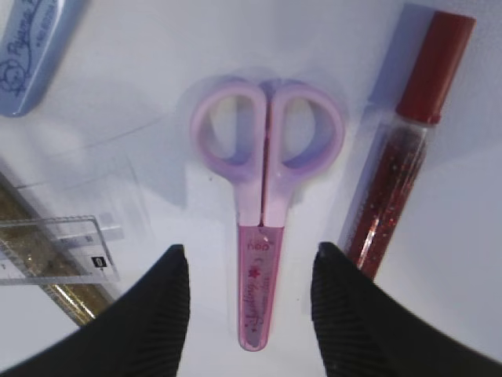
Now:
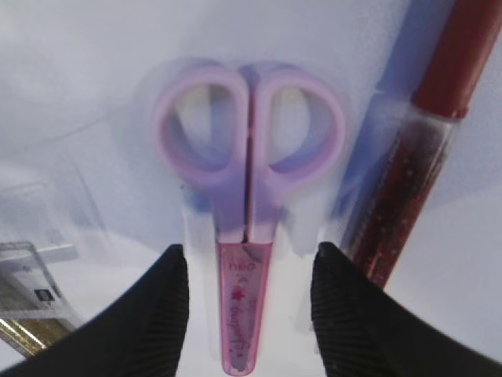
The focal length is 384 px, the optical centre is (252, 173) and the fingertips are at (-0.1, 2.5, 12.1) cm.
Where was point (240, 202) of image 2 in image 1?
[258, 192]
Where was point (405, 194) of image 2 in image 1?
[392, 185]
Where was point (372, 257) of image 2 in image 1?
[367, 239]
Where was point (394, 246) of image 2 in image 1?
[385, 230]
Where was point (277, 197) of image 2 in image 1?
[288, 188]
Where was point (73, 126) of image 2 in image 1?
[130, 128]
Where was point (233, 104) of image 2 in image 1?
[254, 112]
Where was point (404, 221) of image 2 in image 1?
[392, 209]
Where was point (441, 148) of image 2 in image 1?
[419, 147]
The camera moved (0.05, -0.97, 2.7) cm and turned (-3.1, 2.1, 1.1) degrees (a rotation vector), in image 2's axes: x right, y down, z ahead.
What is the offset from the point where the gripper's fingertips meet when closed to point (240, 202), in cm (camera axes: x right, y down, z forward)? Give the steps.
In image 1: (258, 192)
Lens distortion: small
With the camera's turn undone = (258, 192) rotated by (3.1, -2.1, -1.1) degrees = (244, 171)
Shift in y = 171 − 202 = -31 px
Pixels from centre = 171 − 173 = -2 px
Depth = (focal length × move down − pixels from centre × move ahead) ÷ shift = (384 × (-0.97) − (-2) × 2.7) ÷ (-31) = (-372.48 − (-5.4)) ÷ (-31) = -367.08 ÷ (-31) = 11.8 cm
Right of the camera = (x − centre x) × depth ÷ focal length = (240 − 252) × 11.8 ÷ 384 = -0.4 cm
Down from the camera = (y − centre y) × depth ÷ focal length = (202 − 173) × 11.8 ÷ 384 = 0.9 cm
Offset = (right, down, depth) − fingertips = (-0.4, 0.9, 11.8) − (-0.1, 2.5, 12.1) = (-0.3, -1.6, -0.3) cm
Between the fingers? maybe
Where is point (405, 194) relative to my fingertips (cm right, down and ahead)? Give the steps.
In image 1: (392, 185)
Lens distortion: small
With the camera's turn undone = (392, 185) rotated by (3.1, -2.1, -1.1) degrees = (376, 162)
Shift in y = 162 − 194 = -32 px
Pixels from centre = 162 − 173 = -11 px
Depth = (focal length × move down − pixels from centre × move ahead) ÷ shift = (384 × (-0.97) − (-11) × 2.7) ÷ (-32) = (-372.48 − (-29.7)) ÷ (-32) = -342.78 ÷ (-32) = 10.7 cm
Right of the camera = (x − centre x) × depth ÷ focal length = (405 − 252) × 10.7 ÷ 384 = 4.3 cm
Down from the camera = (y − centre y) × depth ÷ focal length = (194 − 173) × 10.7 ÷ 384 = 0.6 cm
Offset = (right, down, depth) − fingertips = (4.3, 0.6, 10.7) − (-0.1, 2.5, 12.1) = (4.4, -1.9, -1.4) cm
Between the fingers? no
